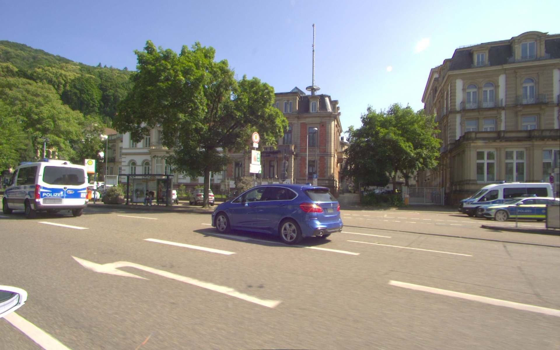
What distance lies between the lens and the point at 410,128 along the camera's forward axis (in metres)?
28.1

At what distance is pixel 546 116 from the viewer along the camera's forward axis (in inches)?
1212

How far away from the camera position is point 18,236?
7758 millimetres

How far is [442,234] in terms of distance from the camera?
1019 centimetres

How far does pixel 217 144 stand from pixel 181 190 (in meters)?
24.8

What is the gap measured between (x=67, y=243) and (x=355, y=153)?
29.0m

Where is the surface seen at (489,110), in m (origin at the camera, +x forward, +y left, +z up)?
(32.45, -23.74, 7.61)

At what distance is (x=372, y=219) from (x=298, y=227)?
978 centimetres

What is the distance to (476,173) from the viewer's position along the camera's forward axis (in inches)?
1060

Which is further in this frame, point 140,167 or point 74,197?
point 140,167

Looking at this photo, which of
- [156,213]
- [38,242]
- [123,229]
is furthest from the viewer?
[156,213]

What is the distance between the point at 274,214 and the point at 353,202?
28414mm

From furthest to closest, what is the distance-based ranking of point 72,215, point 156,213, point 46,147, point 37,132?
point 46,147
point 37,132
point 156,213
point 72,215

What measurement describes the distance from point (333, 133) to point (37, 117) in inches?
2007

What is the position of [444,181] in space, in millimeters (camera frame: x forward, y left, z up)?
(37850, -21720, -195)

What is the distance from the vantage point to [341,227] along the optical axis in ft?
24.0

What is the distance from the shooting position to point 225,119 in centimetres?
2096

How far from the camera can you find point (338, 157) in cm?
4088

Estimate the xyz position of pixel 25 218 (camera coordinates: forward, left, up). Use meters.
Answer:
(11.89, 10.57, -1.50)

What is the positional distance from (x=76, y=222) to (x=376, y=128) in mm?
27835

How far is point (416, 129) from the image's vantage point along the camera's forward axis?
27.4 metres

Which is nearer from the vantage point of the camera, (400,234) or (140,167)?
(400,234)

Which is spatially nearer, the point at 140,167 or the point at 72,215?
the point at 72,215
